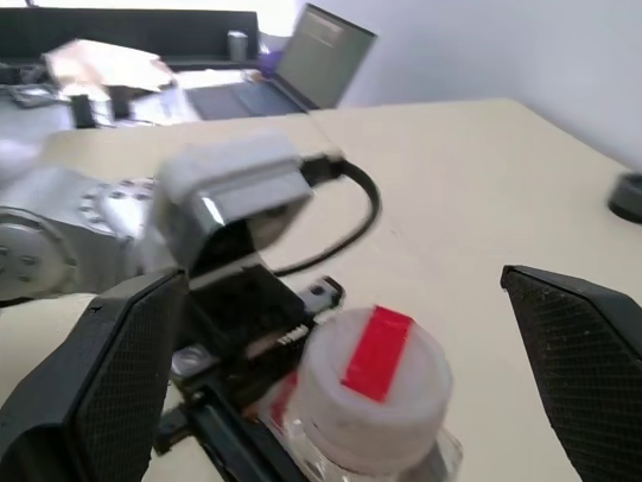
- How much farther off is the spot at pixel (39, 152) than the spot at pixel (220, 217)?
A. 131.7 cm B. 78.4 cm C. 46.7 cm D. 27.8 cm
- C
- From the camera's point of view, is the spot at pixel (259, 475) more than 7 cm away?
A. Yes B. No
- A
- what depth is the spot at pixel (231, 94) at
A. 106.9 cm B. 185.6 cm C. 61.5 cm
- A
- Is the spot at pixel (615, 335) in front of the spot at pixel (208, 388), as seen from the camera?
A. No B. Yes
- B
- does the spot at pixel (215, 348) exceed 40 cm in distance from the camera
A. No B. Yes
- A
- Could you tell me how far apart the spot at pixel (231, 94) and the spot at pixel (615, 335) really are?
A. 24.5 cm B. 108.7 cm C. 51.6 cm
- B
